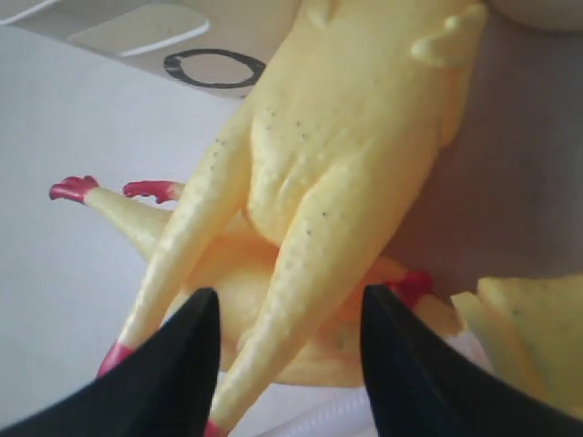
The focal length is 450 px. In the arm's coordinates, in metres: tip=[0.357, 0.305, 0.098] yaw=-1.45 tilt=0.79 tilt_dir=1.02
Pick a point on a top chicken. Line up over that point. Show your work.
Top chicken: at (346, 156)
Going straight down, the gripper lands at: (441, 294)
Error right in the image ≈ -0.004 m
Error up in the image ≈ 0.052 m
Image right, in the arm's axes = (cos(yaw), sin(yaw)) = (cos(-1.45), sin(-1.45)) = (0.121, -0.993)
Image up, in the arm's axes = (-sin(yaw), cos(yaw)) = (0.993, 0.121)
Move = error right × image right + error up × image up = -0.004 × (0.121, -0.993) + 0.052 × (0.993, 0.121) = (0.051, 0.010) m
Target = tip + move = (0.357, 0.305) + (0.051, 0.010) = (0.408, 0.315) m
Distance to move = √(0.051² + 0.010²) = 0.052 m
Lined up to begin with (within 0.02 m)? 0.052 ≥ 0.02, so no
